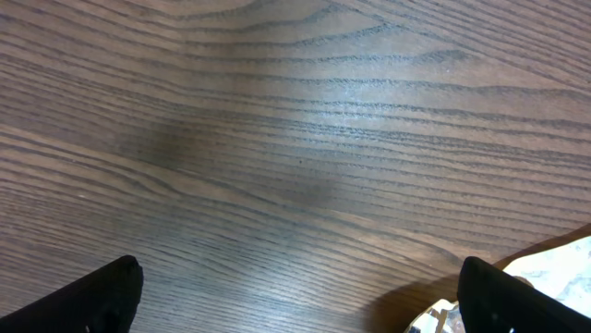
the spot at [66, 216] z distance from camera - 0.190 m.
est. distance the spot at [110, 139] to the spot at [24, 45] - 0.067 m.
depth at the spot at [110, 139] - 0.182 m.
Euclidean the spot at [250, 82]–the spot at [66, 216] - 0.146 m.
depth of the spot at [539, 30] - 0.183 m.
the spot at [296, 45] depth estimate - 0.177 m.
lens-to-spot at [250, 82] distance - 0.180 m.
